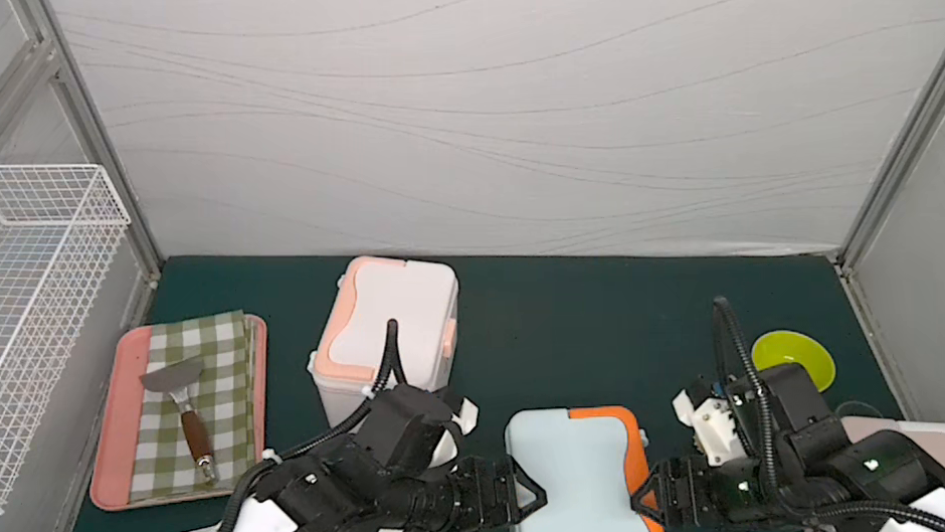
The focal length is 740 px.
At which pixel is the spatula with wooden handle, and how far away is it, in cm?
(187, 374), 108.1 cm
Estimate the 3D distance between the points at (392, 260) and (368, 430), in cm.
46.6
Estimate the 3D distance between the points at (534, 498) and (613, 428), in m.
0.171
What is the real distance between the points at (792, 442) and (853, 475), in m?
0.060
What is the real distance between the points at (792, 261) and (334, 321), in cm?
80.2
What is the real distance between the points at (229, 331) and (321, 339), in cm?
26.0
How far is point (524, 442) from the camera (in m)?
0.842
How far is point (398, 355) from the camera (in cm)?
71.8
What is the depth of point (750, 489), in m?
0.643
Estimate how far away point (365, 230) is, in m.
1.239
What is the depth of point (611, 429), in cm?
85.4
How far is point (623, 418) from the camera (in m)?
0.859
